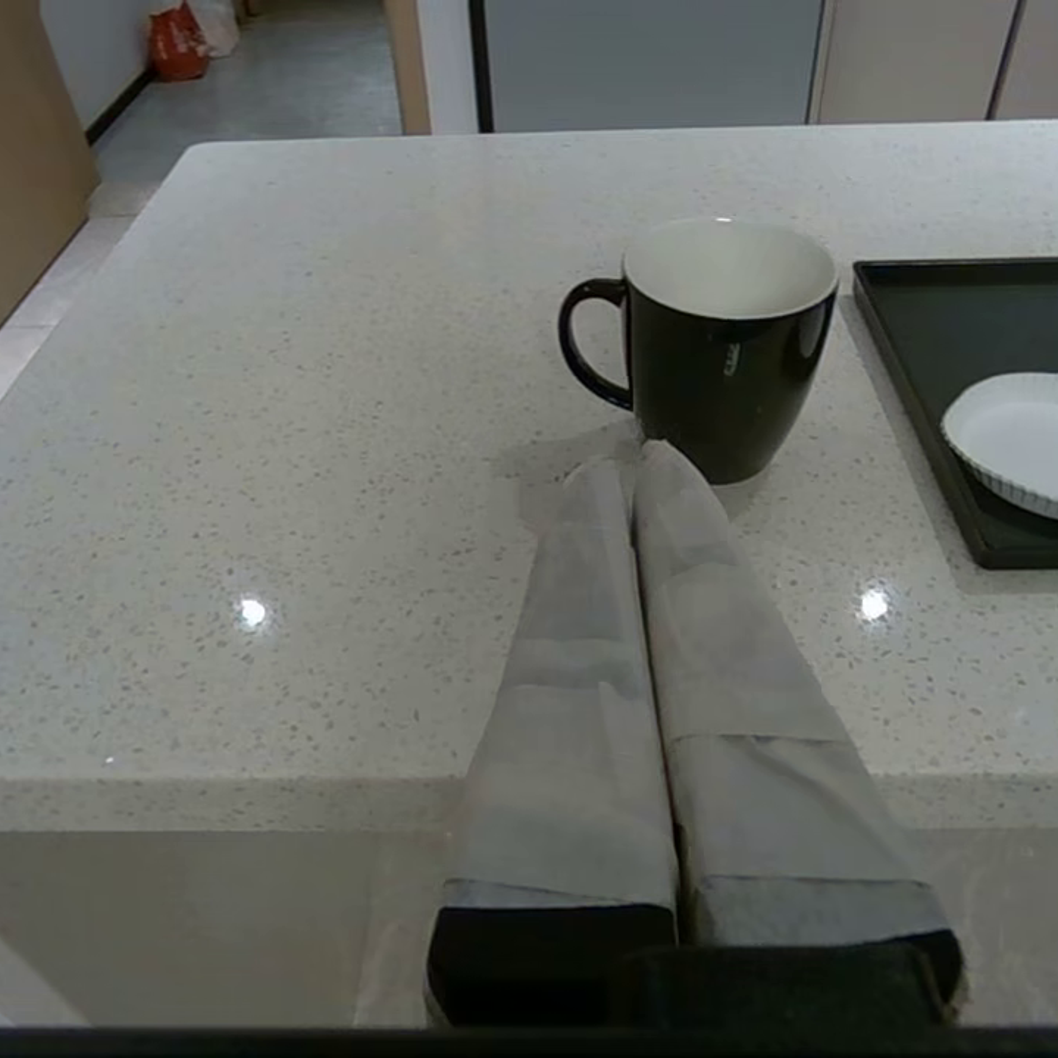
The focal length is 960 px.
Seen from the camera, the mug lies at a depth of 0.387 metres.
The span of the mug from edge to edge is 0.098 metres.
